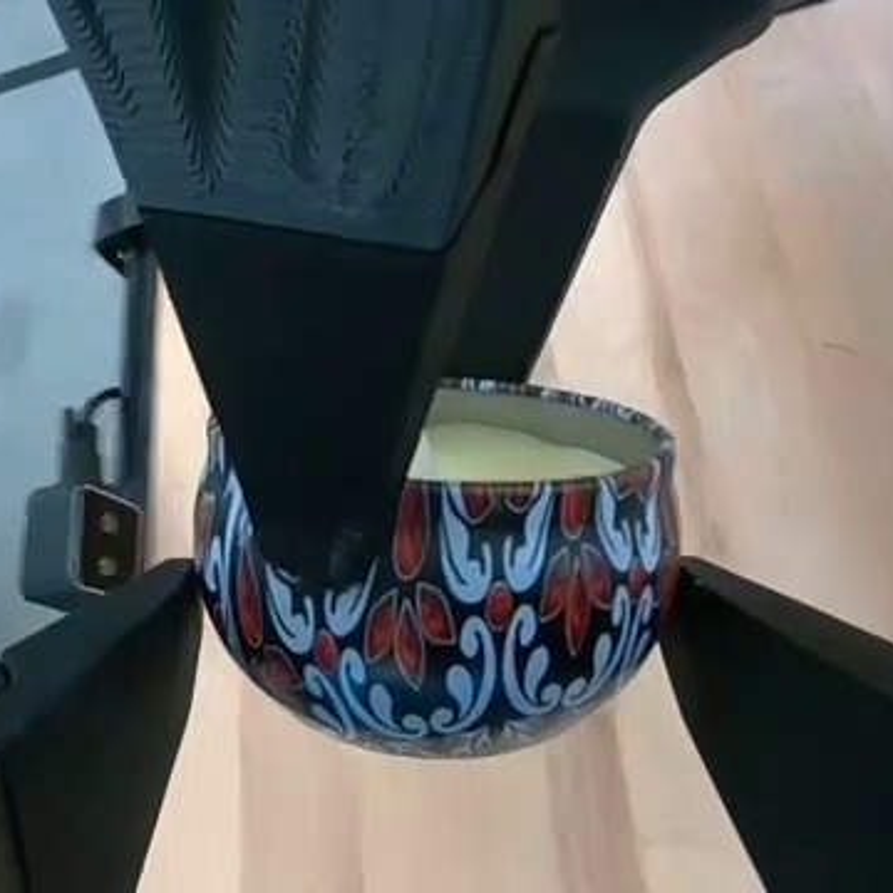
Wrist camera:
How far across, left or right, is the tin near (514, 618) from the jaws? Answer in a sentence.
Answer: That's 7 millimetres right.
